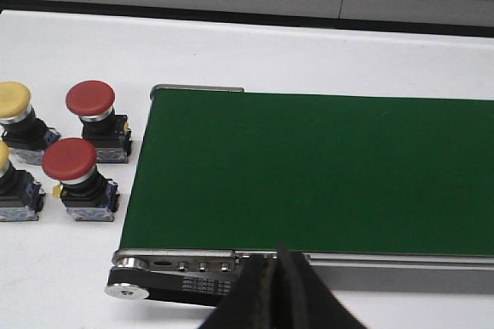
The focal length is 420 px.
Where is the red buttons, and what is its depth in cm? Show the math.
Location: (71, 158)
Endpoints: (42, 160), (95, 160)
Apparent size = 95 − 42 = 53 px
Actual size ≈ 3.7 cm
Distance = focal length × actual size ÷ apparent size = 420 × 3.7 ÷ 53 = 29.3 cm
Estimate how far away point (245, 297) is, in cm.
9.1
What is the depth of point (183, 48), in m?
0.49
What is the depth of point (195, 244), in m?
0.28
